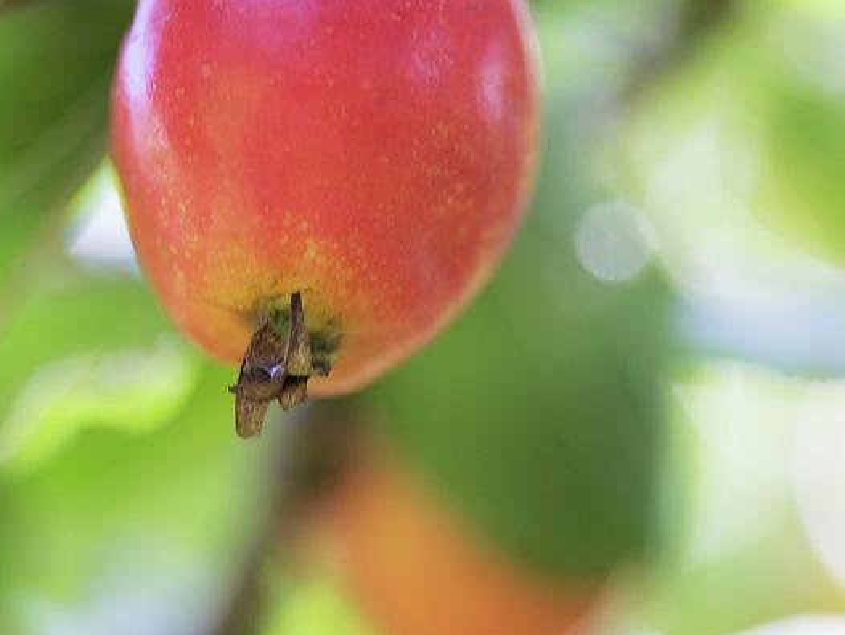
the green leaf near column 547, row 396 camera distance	0.281 m
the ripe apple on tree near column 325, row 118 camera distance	0.172 m
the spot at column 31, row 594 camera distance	0.309 m
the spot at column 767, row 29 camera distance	0.326 m
